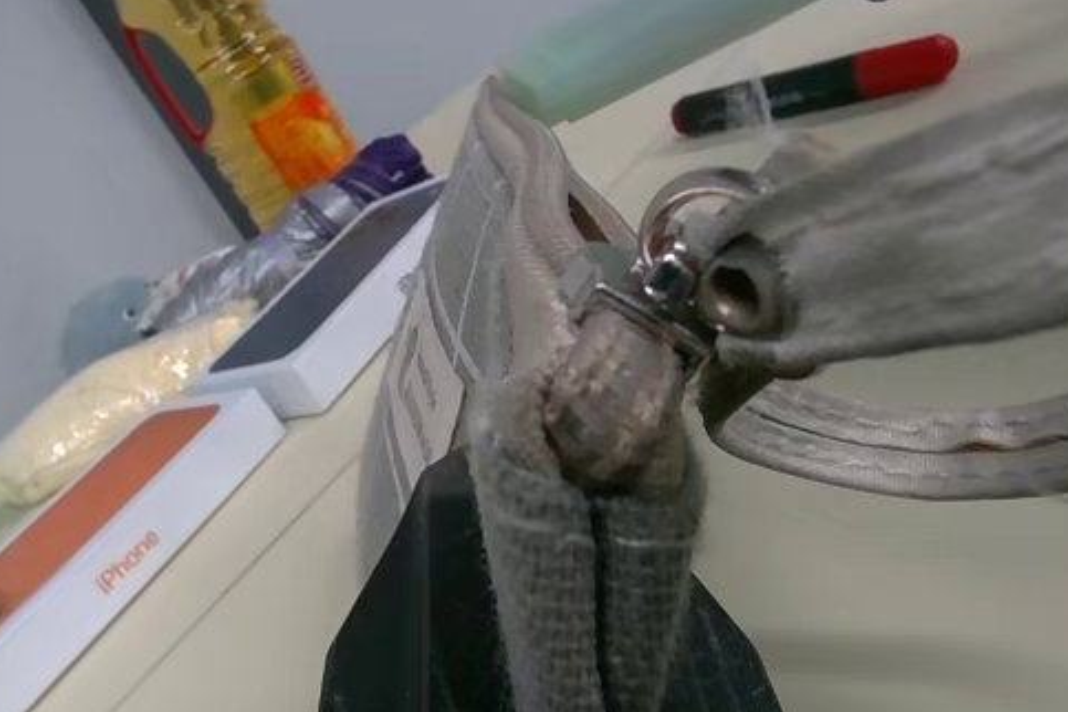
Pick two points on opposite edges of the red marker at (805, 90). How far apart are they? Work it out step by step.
Real span ~ 11.8 cm
Opposite edges: (674, 121), (958, 55)
Span in the image = sqrt((958 - 674)**2 + (121 - 55)**2) = 292 px
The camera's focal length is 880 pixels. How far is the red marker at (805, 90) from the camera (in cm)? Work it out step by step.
Depth = focal length * real span / span in the image = 880 * 11.8 / 292 = 35.6 cm
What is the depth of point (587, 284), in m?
0.066
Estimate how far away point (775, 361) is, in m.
0.059
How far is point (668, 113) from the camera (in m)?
0.432
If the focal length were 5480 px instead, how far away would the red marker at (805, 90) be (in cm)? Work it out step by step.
Depth = focal length * real span / span in the image = 5480 * 11.8 / 292 = 221.5 cm
